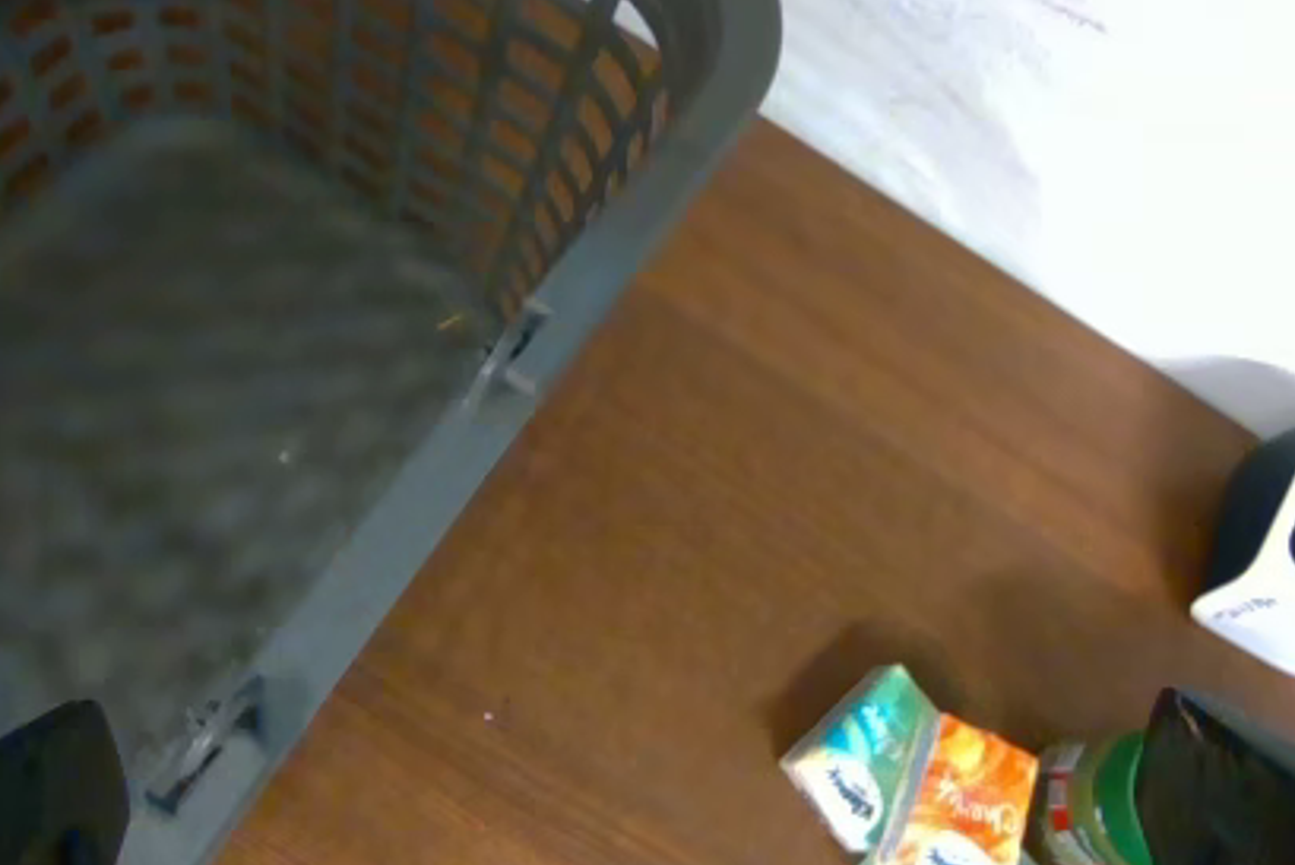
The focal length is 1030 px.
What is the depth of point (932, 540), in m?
0.561
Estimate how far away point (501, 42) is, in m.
0.373
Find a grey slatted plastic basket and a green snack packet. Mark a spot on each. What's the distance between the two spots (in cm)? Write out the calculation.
Grey slatted plastic basket: at (182, 131), depth ~ 50.4 cm
Green snack packet: at (850, 755), depth ~ 47.6 cm
Difference in the image plane ~ 43.8 cm
Depth difference = 50.4 - 47.6 = 2.8 cm
Straight-line distance = sqrt(difference in the image plane**2 + depth difference**2) = sqrt(43.8**2 + 2.8**2) = 43.9 cm
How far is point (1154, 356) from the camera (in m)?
0.639
